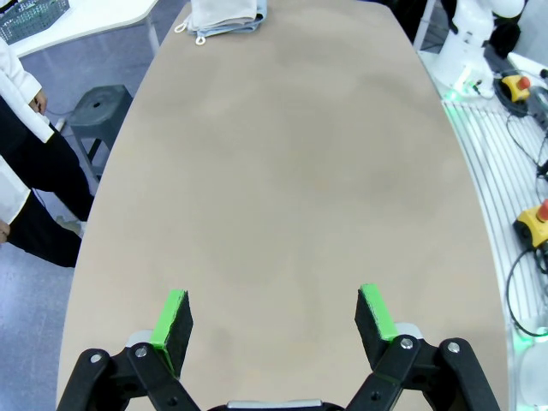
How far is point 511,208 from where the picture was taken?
0.572 meters

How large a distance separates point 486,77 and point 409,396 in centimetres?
85.6

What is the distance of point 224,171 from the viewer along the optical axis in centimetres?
44.4

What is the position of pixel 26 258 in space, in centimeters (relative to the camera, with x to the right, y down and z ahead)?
(-133.9, 25.5, 129.7)

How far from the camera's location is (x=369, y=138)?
0.474 m

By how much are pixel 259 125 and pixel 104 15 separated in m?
0.800

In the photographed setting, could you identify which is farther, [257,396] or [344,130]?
[344,130]

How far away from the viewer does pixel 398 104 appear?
51.8 centimetres

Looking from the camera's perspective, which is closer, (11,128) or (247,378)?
(247,378)

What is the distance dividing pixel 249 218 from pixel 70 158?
0.937 metres

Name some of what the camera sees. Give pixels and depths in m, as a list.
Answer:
- towels (224, 15): 0.630 m
- stool (97, 106): 1.205 m

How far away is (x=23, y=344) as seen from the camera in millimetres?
1076

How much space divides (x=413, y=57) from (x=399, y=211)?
42.6 cm

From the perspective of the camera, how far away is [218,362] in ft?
1.047

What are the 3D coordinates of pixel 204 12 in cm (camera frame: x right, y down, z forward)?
(-16.9, -48.5, 63.8)

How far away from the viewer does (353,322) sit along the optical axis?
1.116 ft

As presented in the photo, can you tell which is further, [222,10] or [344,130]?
[222,10]

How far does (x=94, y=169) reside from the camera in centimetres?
146.8
